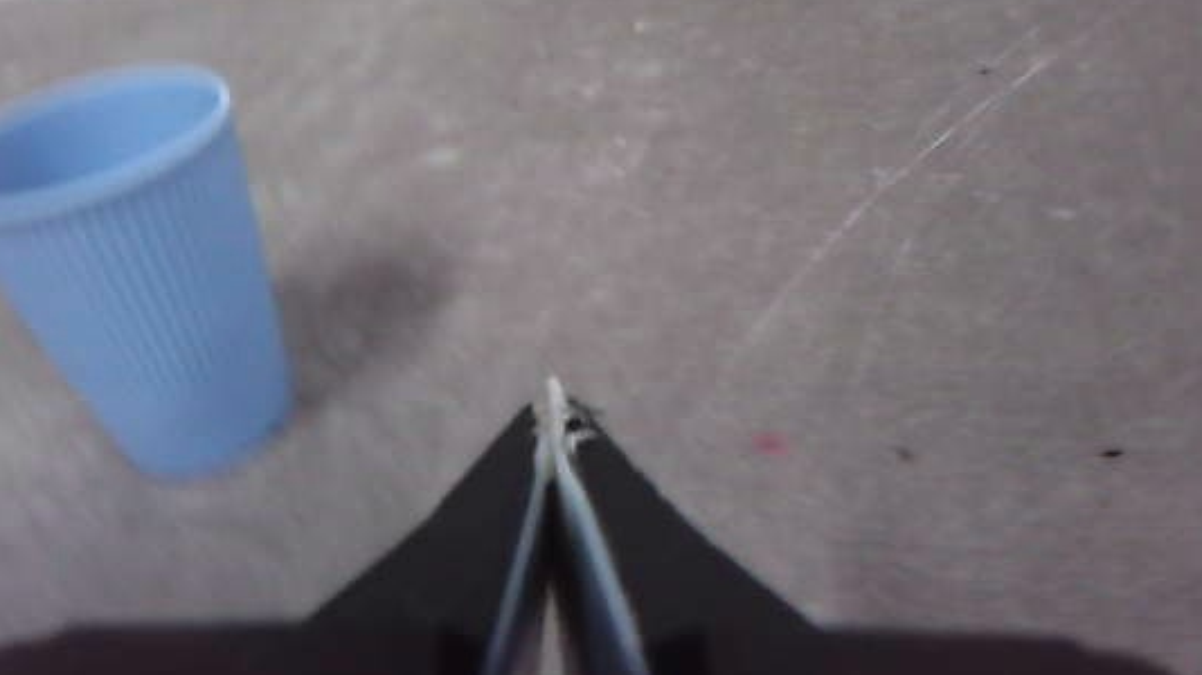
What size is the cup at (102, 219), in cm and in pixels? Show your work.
True size ≈ 13.0 cm
Edges: (71, 81), (161, 476)
Size in pixels = sqrt((161 - 71)^2 + (476 - 81)^2) = 405 px
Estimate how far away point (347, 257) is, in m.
0.419
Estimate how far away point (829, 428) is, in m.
0.298
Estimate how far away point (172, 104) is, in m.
0.325
